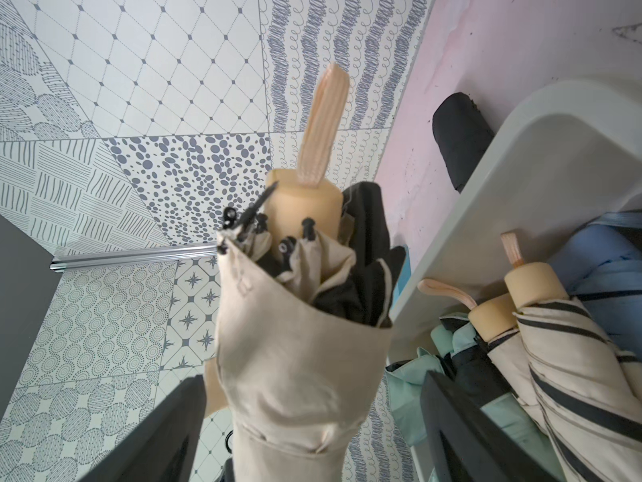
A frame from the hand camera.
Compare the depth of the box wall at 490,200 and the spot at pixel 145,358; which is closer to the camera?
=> The box wall at 490,200.
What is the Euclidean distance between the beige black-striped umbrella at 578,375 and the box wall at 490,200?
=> 92 mm.
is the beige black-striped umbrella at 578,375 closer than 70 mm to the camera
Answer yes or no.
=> No.
